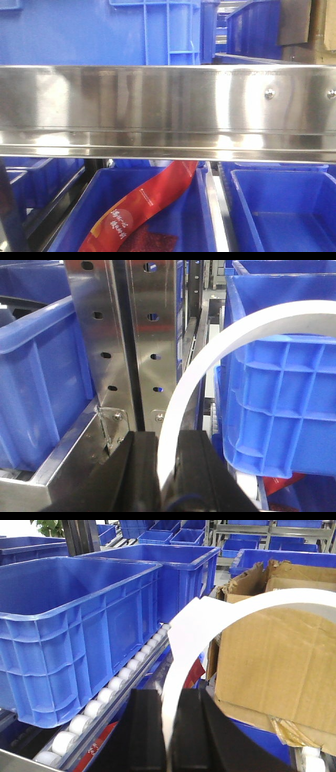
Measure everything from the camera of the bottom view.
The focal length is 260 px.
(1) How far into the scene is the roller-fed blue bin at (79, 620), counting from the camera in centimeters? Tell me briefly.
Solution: The roller-fed blue bin at (79, 620) lies at roughly 35.6 centimeters from the camera.
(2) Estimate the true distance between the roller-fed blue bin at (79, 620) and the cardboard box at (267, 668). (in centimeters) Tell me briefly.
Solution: The roller-fed blue bin at (79, 620) and the cardboard box at (267, 668) are 25.9 centimeters apart.
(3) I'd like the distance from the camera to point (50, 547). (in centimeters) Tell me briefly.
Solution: Measured from the camera, point (50, 547) is 92.4 centimeters away.
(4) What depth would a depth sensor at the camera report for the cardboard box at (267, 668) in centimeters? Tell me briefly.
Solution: The distance from the camera to the cardboard box at (267, 668) is 33.4 centimeters.
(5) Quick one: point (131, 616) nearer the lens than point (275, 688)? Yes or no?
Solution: No
